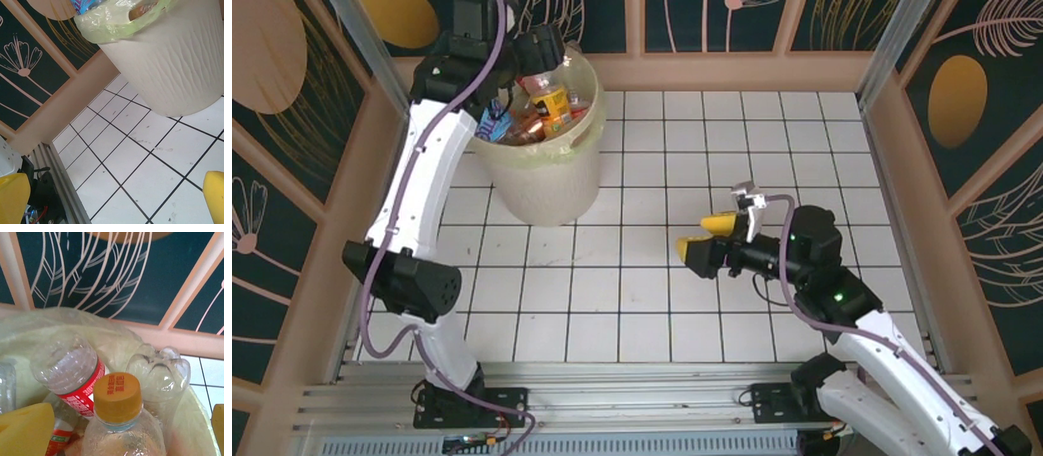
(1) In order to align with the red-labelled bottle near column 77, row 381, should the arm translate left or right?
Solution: Horizontally, the red-labelled bottle near column 77, row 381 is offset from the gripper to the left.
